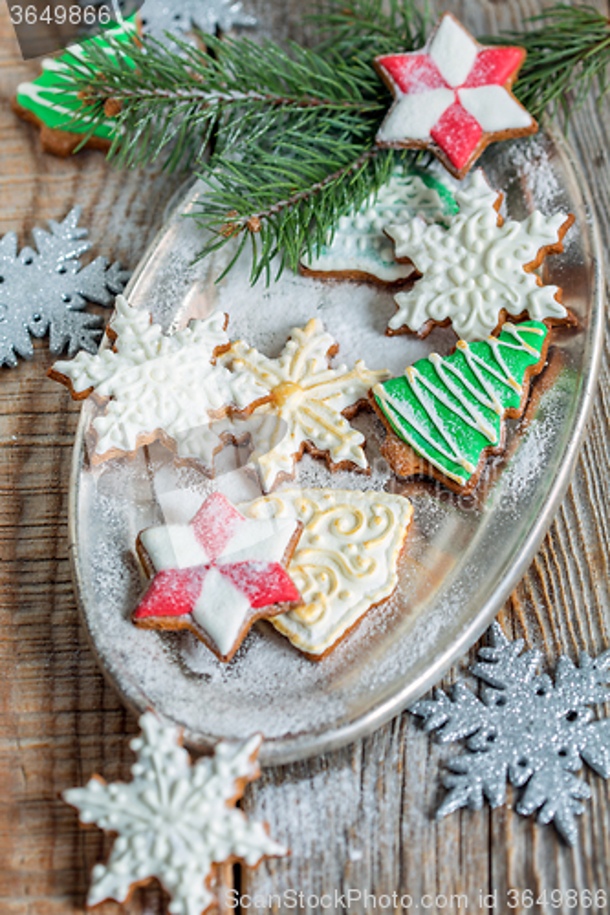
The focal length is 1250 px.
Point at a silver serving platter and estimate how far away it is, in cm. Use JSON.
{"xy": [438, 537], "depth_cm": 53.2}
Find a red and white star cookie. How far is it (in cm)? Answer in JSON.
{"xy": [217, 575], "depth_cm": 50.6}
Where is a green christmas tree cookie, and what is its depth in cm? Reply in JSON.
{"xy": [458, 405], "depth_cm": 54.4}
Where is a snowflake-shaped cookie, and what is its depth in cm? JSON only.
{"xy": [158, 385], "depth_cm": 54.7}
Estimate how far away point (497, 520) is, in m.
0.53
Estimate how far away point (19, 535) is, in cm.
56.8
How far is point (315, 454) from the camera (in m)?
0.55
